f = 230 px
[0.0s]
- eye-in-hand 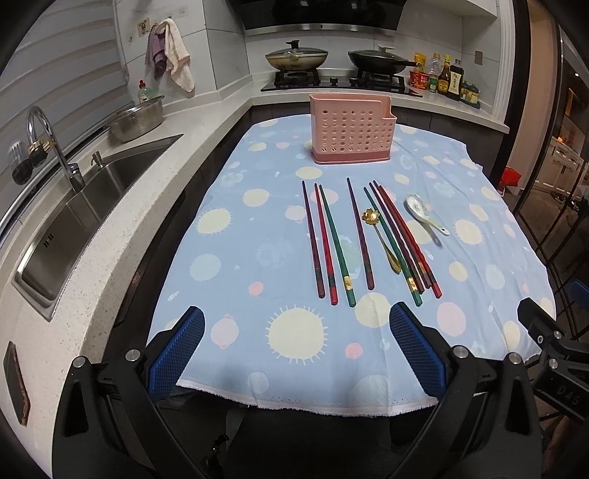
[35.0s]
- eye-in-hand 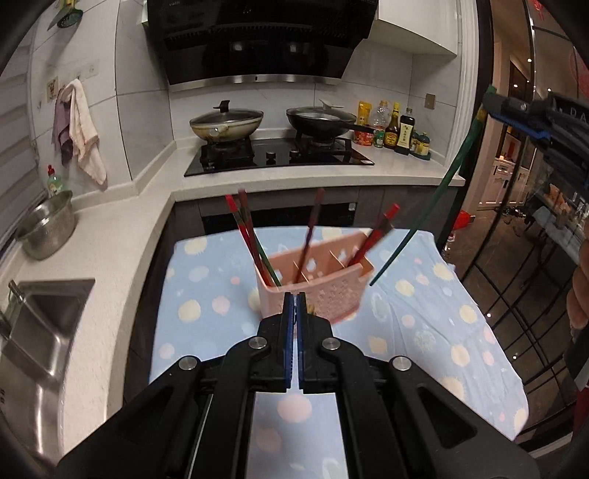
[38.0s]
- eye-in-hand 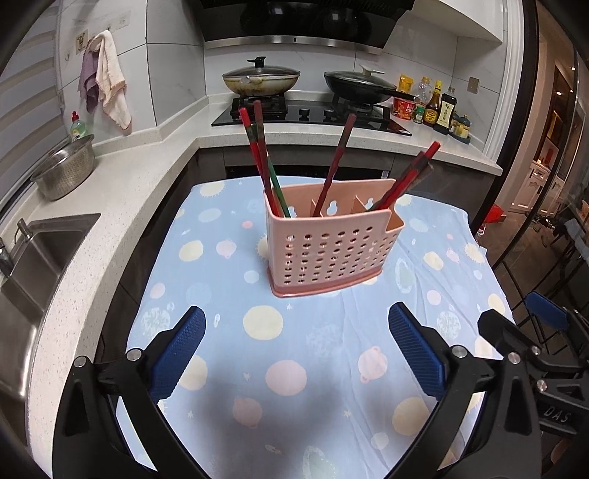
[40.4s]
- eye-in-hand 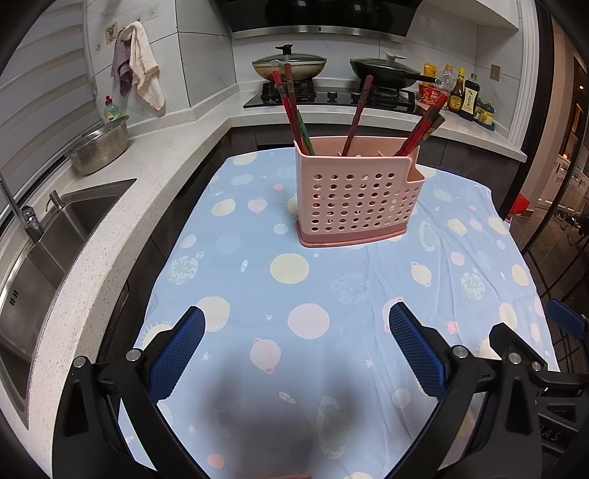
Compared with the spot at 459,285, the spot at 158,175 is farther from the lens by 5.2 inches.
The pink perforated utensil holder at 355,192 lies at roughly 10.7 inches from the camera.
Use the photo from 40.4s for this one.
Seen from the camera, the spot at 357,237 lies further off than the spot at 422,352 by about 10.3 inches.
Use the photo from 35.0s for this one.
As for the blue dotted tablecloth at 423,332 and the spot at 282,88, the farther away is the spot at 282,88.
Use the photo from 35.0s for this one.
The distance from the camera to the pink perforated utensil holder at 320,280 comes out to 11.0 inches.
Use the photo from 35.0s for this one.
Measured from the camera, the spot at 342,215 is 35.4 inches away.
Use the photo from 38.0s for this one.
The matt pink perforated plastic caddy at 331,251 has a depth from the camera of 10.5 inches.
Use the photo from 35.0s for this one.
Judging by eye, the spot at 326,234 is 22.5 inches from the camera.
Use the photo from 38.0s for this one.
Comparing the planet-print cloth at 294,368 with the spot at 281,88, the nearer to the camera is the planet-print cloth at 294,368.
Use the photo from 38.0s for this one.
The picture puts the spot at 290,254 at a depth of 10.3 inches.
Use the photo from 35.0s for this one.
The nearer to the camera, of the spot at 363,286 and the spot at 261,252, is the spot at 261,252.
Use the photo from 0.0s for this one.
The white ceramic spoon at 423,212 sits 13.6 inches from the camera.
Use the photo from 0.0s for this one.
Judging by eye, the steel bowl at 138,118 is 23.6 inches from the camera.
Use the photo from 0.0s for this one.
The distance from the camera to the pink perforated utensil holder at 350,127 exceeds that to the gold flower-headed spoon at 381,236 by 3.5 inches.
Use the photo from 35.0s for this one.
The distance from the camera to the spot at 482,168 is 64.8 inches.
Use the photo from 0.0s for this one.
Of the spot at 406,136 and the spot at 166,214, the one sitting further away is the spot at 406,136.
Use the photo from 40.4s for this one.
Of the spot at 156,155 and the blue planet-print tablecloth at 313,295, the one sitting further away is the spot at 156,155.
